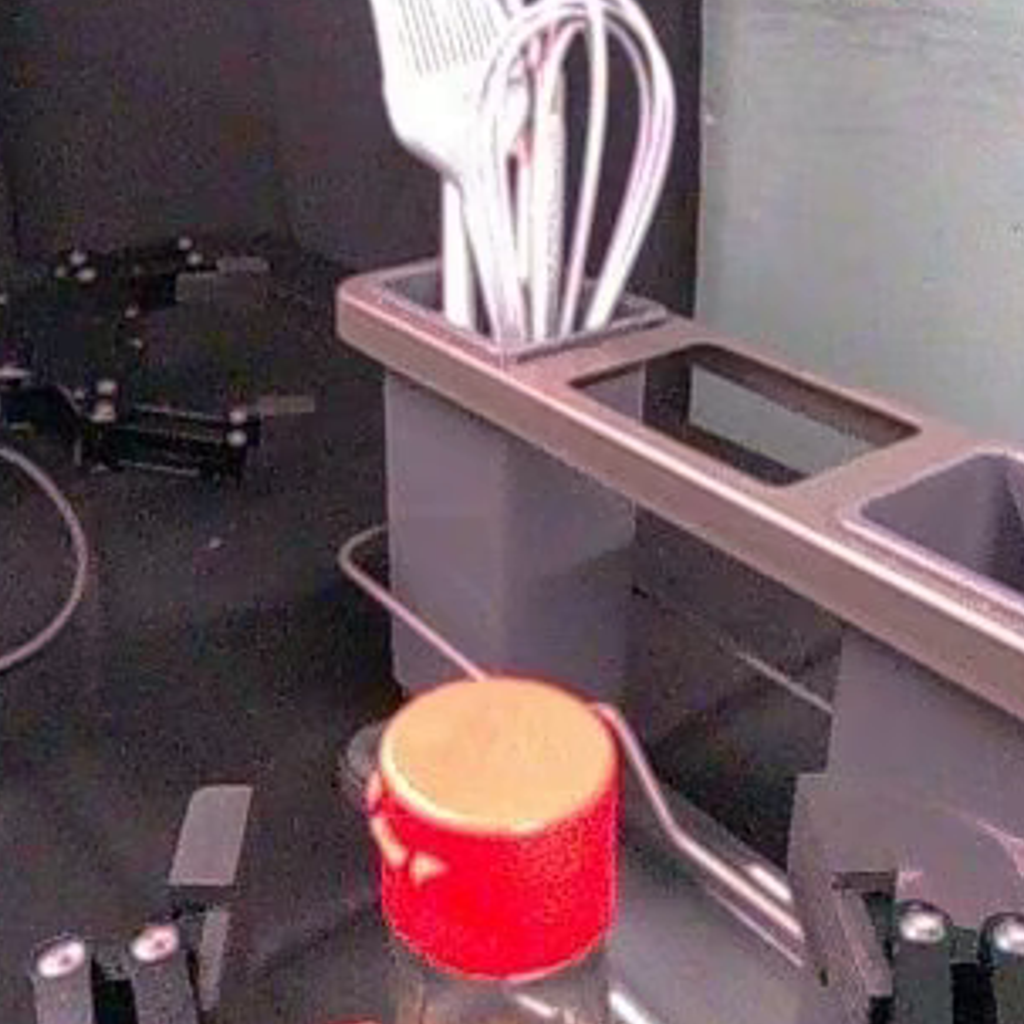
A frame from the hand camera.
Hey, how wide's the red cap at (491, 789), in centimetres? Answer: Best guess: 2.9 cm.
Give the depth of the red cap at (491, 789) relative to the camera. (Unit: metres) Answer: That's 0.154 m.
